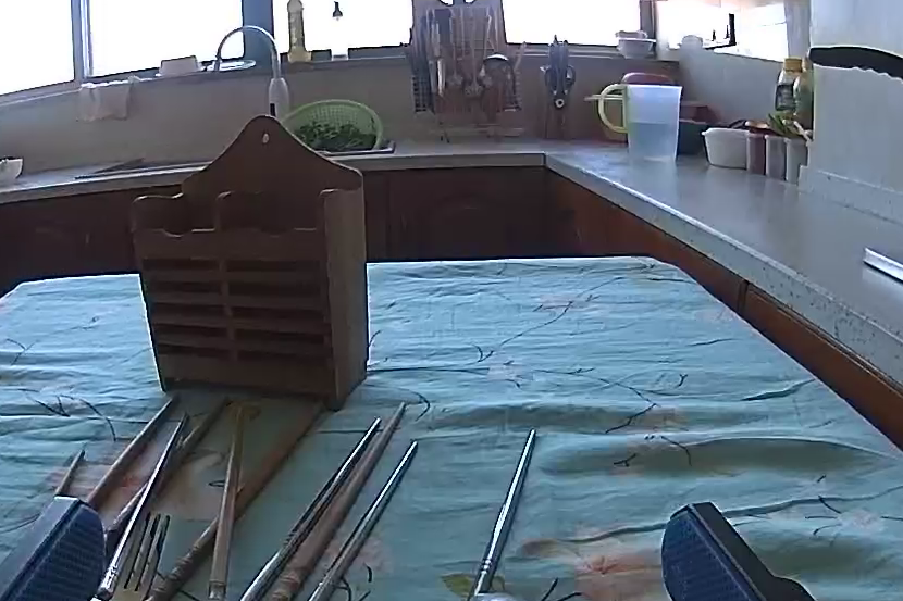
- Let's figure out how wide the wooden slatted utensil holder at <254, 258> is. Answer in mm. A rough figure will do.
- 155 mm
